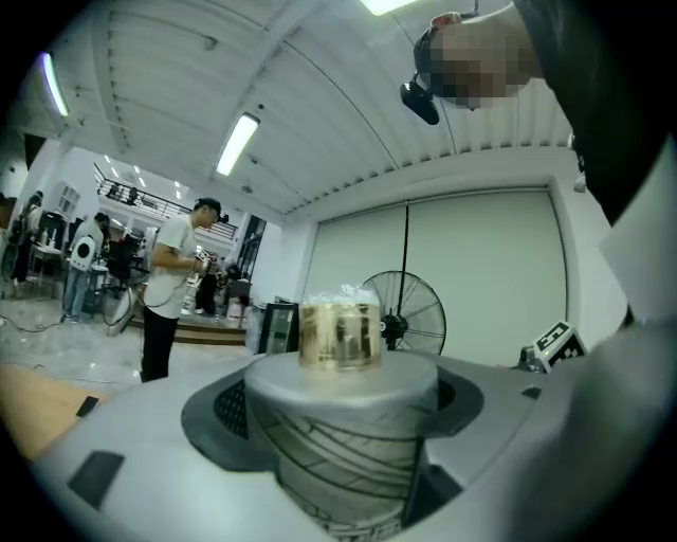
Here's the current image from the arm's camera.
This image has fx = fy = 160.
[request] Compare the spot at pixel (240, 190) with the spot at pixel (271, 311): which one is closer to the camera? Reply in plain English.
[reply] Closer: the spot at pixel (271, 311)
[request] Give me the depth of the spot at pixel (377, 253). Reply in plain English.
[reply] That's 2.19m.
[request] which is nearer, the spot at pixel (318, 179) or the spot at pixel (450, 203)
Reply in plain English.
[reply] The spot at pixel (450, 203), I think.
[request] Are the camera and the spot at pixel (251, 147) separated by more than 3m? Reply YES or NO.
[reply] NO
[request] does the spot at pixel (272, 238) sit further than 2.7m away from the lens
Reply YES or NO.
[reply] YES
